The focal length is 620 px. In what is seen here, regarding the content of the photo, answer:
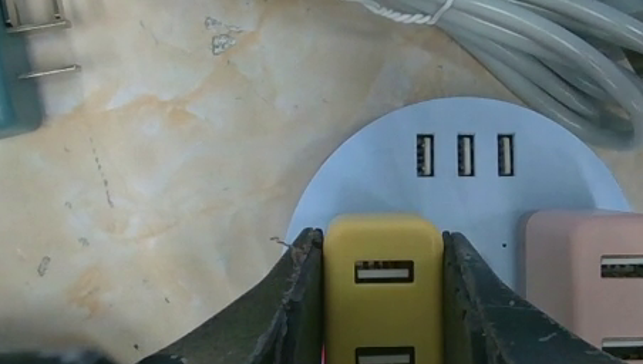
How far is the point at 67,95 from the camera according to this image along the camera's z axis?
192 millimetres

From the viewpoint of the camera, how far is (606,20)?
168mm

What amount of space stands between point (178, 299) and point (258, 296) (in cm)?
10.0

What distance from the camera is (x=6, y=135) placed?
0.183 metres

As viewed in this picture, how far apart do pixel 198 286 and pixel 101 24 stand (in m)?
0.086

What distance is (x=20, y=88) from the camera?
0.176m

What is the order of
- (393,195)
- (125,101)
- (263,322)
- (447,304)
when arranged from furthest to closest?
(125,101)
(393,195)
(447,304)
(263,322)

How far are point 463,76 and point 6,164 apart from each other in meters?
0.145

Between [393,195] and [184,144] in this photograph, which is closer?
[393,195]

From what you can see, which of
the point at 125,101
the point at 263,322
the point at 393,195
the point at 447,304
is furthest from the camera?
the point at 125,101

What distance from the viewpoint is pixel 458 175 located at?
0.172 metres

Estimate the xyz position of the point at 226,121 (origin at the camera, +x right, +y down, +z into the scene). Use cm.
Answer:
(-2.9, -1.9, 19.8)

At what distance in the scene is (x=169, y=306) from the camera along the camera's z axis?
0.197 m

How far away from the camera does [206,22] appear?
19.7 cm

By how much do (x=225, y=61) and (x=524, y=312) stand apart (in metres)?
0.134

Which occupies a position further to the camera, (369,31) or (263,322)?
(369,31)

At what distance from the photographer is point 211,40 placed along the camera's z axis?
0.197 m

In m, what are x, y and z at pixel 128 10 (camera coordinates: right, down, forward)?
(-0.059, -0.053, 0.194)

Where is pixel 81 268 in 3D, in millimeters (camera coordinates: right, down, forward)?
(-72, 26, 194)

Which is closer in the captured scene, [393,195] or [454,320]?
[454,320]

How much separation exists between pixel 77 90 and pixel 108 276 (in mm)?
57

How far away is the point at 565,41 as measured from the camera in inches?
6.64

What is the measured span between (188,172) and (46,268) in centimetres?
5.0
